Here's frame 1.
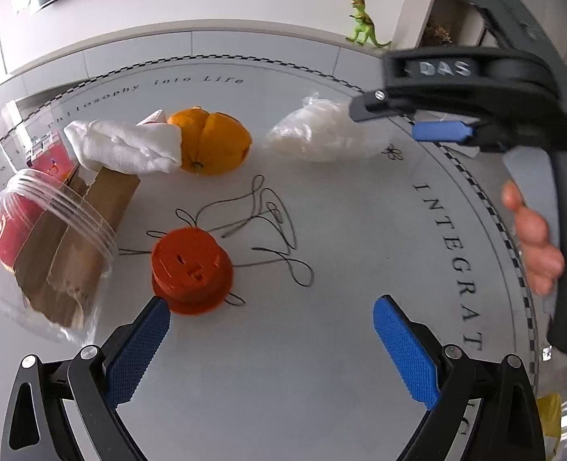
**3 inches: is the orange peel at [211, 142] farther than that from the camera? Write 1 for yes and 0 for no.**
1

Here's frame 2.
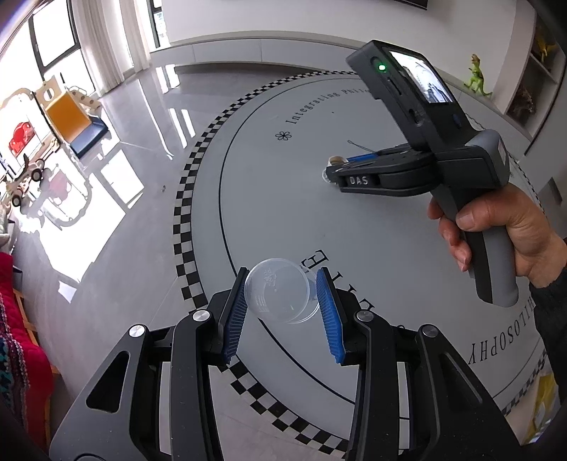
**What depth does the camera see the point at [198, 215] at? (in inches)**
9.1 inches

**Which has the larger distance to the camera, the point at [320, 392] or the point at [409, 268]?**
the point at [409, 268]

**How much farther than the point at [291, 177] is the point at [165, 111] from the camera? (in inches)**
41.5 inches

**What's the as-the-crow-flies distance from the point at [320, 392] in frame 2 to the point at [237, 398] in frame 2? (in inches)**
2.8 inches

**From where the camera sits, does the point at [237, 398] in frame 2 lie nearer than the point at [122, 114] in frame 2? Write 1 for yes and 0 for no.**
1

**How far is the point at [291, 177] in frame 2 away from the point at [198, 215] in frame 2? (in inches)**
4.7 inches

